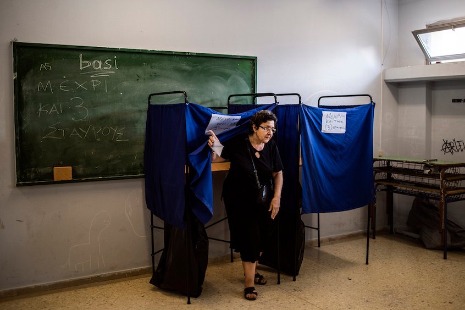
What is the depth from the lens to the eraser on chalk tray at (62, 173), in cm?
357.0
